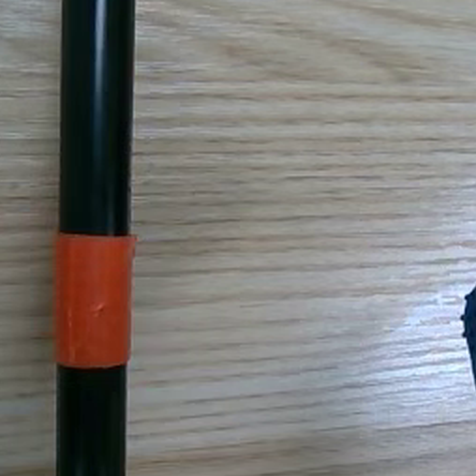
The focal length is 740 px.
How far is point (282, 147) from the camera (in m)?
0.156
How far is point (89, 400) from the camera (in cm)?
13.2
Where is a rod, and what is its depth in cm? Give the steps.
Position in the image: (100, 370)
Edges: (57, 270), (130, 272)
Apparent span = √((130 - 57)² + (272 - 270)²) = 73 px
Physical span ≈ 1.3 cm
Distance = focal length · physical span / apparent span = 740 · 1.3 / 73 = 13.2 cm
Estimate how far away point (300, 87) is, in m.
0.155
